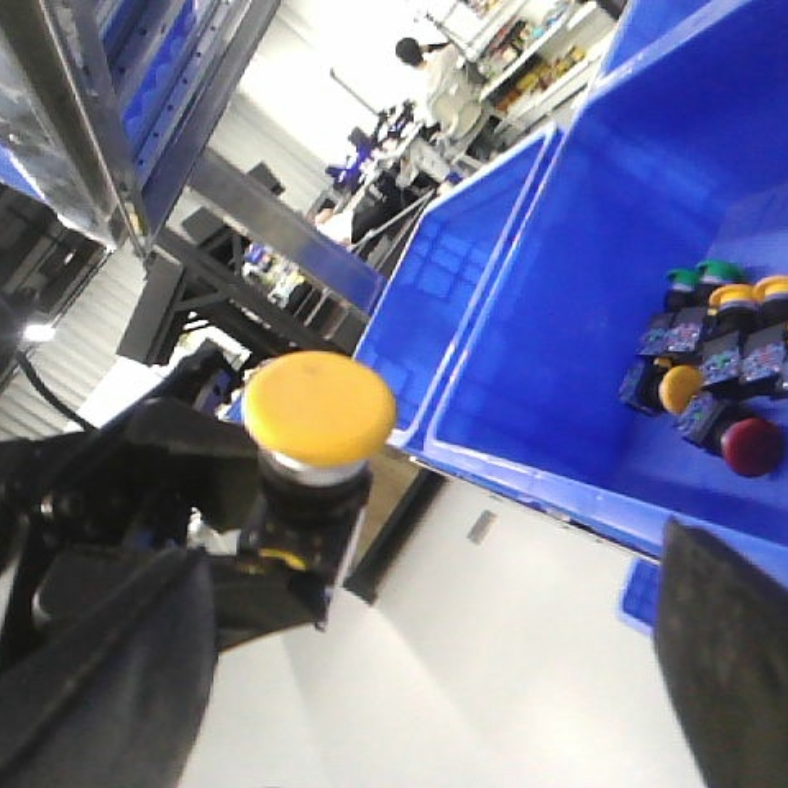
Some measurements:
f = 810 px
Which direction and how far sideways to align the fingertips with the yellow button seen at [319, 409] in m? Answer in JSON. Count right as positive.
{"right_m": -0.028}

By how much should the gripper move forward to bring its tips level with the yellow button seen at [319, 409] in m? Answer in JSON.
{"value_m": 0.083}

